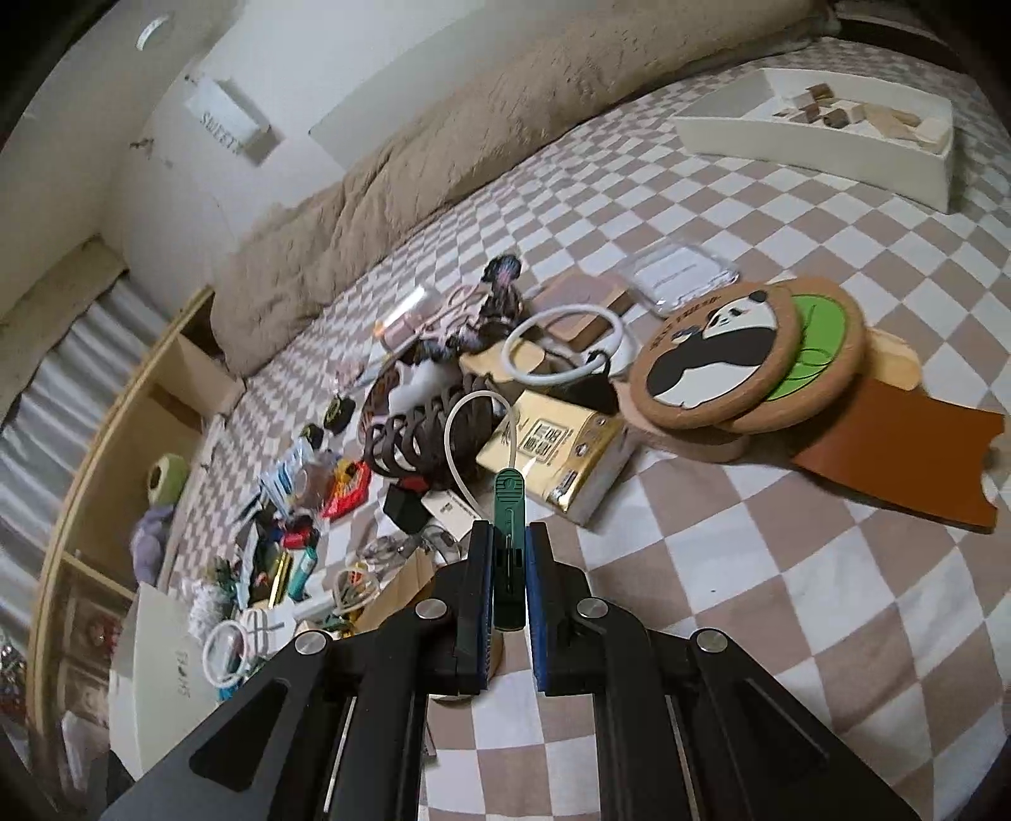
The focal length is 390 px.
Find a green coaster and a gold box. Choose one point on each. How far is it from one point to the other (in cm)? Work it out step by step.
Green coaster: at (821, 341), depth: about 11.7 cm
Gold box: at (556, 455), depth: about 19.0 cm
Offset in the image plane: about 11.4 cm
Depth offset = 19.0 - 11.7 = 7.3 cm
Straight-line distance = sqrt(offset in the image plane^2 + depth offset^2) = sqrt(11.4^2 + 7.3^2) = 13.5 cm
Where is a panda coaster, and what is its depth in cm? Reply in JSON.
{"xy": [714, 360], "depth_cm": 15.6}
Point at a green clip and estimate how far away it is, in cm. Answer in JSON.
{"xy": [508, 524], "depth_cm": 12.1}
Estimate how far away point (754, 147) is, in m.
0.246
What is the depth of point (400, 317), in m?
0.403
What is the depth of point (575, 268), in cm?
32.6
